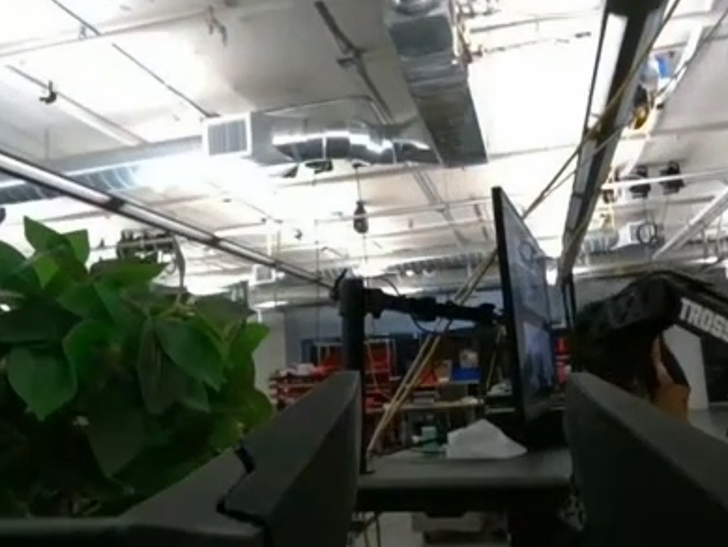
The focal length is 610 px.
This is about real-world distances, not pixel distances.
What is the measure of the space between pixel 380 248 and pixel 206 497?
5465 millimetres

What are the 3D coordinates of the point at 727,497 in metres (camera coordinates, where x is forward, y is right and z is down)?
(0.059, 0.038, 0.023)

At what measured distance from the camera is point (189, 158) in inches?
156.18

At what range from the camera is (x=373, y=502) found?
1242mm

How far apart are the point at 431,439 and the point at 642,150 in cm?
396.4

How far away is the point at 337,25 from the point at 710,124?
2.849m

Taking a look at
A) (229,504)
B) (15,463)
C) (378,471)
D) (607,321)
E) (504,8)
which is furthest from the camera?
(504,8)

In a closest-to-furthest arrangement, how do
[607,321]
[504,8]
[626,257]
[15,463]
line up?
[15,463] → [607,321] → [504,8] → [626,257]

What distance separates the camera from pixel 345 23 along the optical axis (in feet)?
10.575

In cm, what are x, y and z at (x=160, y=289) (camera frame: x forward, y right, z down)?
(31.2, -10.2, 0.8)

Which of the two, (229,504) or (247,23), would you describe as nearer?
(229,504)

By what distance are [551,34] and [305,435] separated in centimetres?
353.9

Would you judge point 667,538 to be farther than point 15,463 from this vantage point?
No

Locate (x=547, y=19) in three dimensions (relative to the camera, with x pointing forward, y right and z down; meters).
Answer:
(3.120, 0.957, -1.320)

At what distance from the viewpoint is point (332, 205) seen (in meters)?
5.333

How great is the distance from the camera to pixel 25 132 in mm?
4052

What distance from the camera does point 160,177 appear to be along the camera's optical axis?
4.108 metres

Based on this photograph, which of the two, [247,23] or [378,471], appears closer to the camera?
[378,471]

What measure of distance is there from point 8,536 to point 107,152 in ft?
14.467

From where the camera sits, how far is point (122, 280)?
0.296 metres

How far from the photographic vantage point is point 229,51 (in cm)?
342.1

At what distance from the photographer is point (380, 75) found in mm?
3668

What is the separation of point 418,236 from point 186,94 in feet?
8.033
